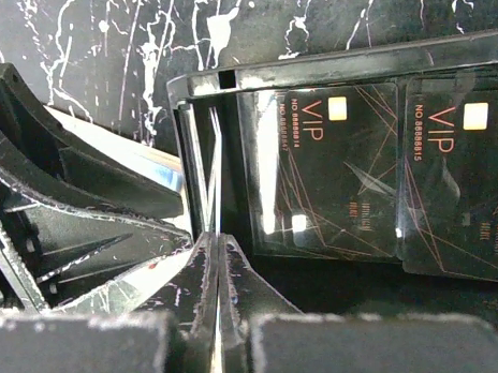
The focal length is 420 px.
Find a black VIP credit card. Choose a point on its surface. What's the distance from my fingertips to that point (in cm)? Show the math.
Where the fingertips would meet: pixel (219, 245), depth ≈ 14.9 cm
Black VIP credit card: pixel (335, 178), depth ≈ 21.4 cm
Ahead = object depth − fingertip depth = 21.4 − 14.9 = 6.5 cm
Right of the fingertips ≈ 5.8 cm
Down from the fingertips ≈ -2.6 cm
Distance = √(ahead² + right² + down²) = √(6.5² + 5.8² + (-2.6)²) = 9.1 cm
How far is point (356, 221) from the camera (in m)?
0.215
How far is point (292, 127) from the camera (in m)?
0.218
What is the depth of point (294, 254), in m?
0.239
